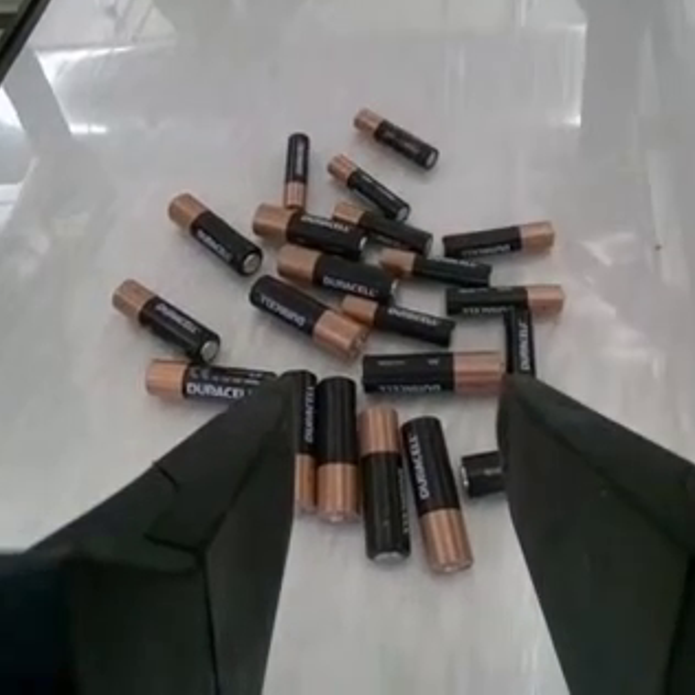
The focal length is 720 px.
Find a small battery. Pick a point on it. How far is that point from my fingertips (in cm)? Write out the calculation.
Where the fingertips would meet: at (398, 415), depth ≈ 10.9 cm
Small battery: at (522, 236), depth ≈ 27.8 cm
Forward = object depth − fingertip depth = 27.8 − 10.9 = 16.9 cm
Right of the fingertips ≈ 6.5 cm
Down from the fingertips ≈ -4.1 cm
Distance = √(forward² + right² + down²) = √(16.9² + 6.5² + (-4.1)²) = 18.6 cm
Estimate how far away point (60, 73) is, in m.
0.396
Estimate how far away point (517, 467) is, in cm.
9.7
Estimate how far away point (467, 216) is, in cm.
29.7
